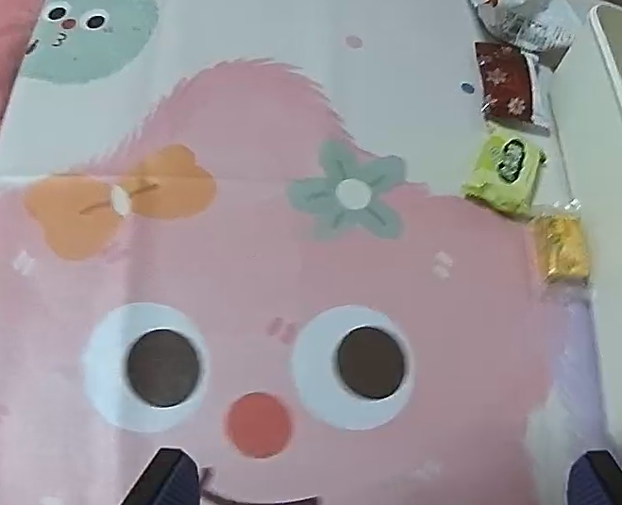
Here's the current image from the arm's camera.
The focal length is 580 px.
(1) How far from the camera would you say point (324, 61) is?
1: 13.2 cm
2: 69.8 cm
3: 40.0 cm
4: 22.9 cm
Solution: 3: 40.0 cm
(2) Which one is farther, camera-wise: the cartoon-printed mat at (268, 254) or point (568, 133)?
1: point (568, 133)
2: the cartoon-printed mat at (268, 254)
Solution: 1: point (568, 133)
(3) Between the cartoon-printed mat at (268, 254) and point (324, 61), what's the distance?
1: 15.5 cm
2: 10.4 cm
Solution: 1: 15.5 cm
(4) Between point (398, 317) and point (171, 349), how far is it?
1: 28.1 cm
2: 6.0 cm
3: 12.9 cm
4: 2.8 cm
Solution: 3: 12.9 cm
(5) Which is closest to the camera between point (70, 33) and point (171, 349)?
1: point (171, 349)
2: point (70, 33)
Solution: 1: point (171, 349)
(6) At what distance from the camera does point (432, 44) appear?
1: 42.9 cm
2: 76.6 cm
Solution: 1: 42.9 cm
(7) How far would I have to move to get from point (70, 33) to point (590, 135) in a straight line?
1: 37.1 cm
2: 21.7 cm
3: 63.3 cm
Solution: 1: 37.1 cm
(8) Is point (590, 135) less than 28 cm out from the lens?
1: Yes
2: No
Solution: 2: No
